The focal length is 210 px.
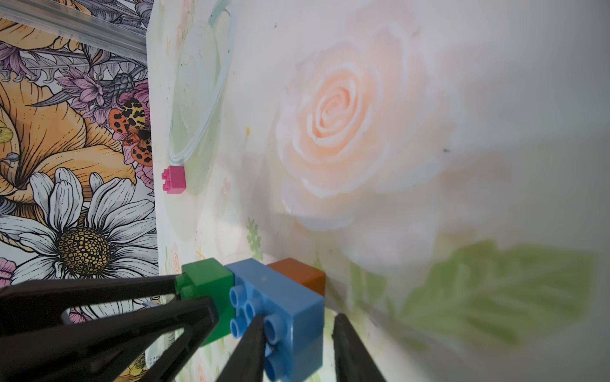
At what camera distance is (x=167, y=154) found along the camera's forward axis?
384 mm

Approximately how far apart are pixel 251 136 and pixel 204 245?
0.525 feet

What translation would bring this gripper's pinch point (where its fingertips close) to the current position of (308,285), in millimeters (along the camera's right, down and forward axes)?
(4, -7, 20)

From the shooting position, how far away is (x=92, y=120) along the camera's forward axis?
1.576 ft

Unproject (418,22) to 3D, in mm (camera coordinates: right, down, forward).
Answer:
(45, -63, 81)

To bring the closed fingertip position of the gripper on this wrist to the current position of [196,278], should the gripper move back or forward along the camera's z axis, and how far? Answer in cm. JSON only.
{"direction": "forward", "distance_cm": 2.3}

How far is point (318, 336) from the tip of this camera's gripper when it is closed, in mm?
9

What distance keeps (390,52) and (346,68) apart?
2.2 cm

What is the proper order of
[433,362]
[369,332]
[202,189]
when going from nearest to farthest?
[433,362] < [369,332] < [202,189]

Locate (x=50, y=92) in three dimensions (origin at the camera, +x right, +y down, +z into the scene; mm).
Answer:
(-515, -208, 442)

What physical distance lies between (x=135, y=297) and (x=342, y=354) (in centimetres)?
11.6

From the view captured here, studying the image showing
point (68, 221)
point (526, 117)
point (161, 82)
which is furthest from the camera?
point (68, 221)

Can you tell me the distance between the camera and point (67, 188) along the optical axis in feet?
1.495

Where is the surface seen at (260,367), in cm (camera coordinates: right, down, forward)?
(-1.4, 5.7, 7.8)

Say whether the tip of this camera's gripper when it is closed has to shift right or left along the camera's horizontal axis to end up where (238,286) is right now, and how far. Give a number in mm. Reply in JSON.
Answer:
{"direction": "left", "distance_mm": 33}

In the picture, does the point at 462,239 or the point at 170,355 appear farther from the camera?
the point at 170,355

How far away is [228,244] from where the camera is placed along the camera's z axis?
21.5 cm

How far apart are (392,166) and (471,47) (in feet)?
0.141

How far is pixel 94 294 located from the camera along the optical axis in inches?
4.36

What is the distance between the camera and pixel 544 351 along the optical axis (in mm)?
62

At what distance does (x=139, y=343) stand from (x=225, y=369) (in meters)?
0.059

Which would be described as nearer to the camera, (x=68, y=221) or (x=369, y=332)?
(x=369, y=332)

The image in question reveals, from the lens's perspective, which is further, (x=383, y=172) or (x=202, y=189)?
(x=202, y=189)

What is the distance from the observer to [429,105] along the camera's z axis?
80 millimetres

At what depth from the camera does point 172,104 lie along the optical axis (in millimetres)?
344

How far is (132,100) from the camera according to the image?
52.2cm

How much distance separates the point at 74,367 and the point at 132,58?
2.152 ft
